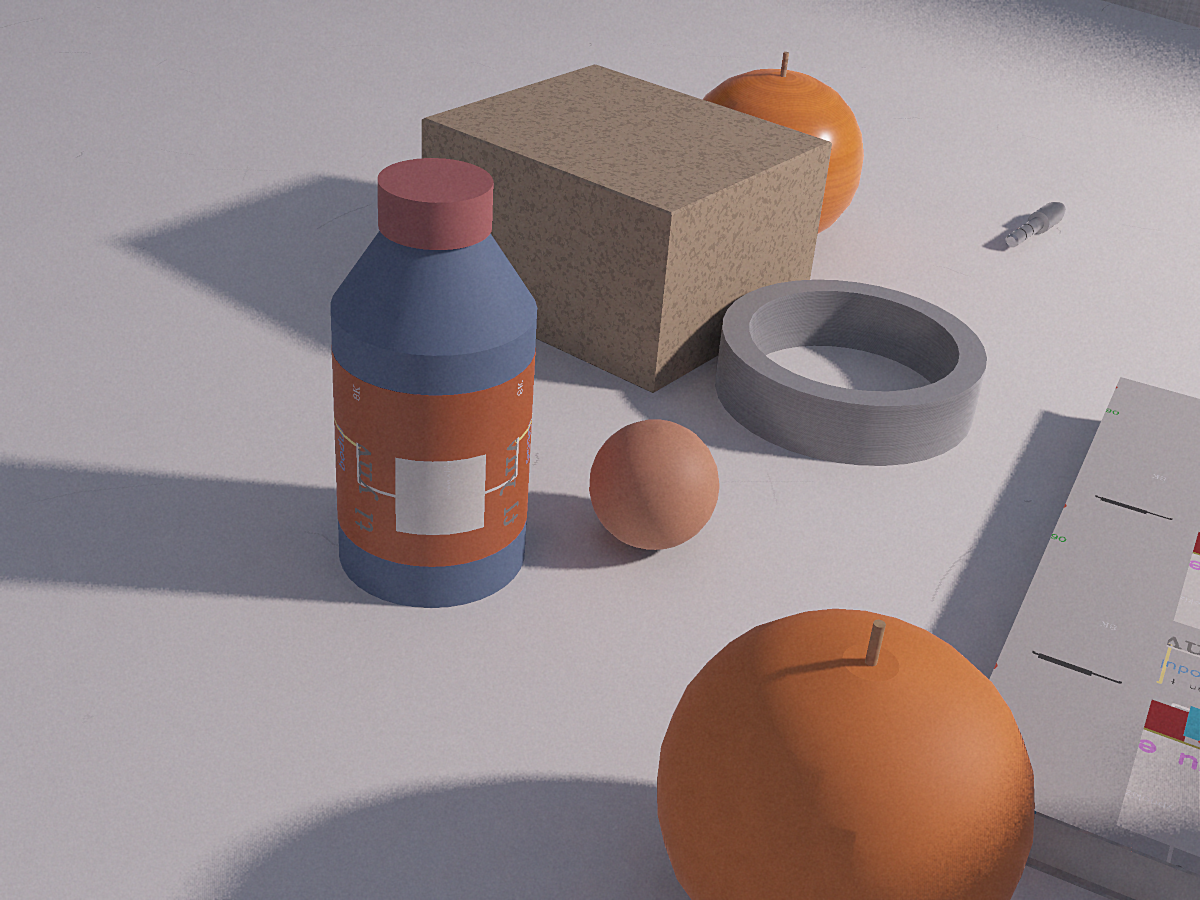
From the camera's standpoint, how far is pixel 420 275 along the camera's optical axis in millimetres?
372

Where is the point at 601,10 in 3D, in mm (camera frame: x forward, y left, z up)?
(940, -1, 285)

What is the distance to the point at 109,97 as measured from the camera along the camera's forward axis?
2.446 ft

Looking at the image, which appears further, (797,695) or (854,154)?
(854,154)

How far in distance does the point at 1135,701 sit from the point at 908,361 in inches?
8.19

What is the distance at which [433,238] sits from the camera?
36.9 cm

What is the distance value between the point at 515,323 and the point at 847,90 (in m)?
0.513

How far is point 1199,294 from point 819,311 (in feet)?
0.633

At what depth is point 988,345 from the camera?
58.0 centimetres

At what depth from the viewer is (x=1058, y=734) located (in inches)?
14.35

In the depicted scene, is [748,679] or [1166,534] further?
[1166,534]

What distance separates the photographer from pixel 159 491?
456mm

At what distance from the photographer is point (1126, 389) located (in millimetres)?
520

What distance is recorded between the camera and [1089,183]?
0.739 m

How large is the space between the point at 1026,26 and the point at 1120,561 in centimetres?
64.8

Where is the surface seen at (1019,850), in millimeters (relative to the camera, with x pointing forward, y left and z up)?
(292, -85, -81)

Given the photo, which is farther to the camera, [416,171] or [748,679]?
[416,171]
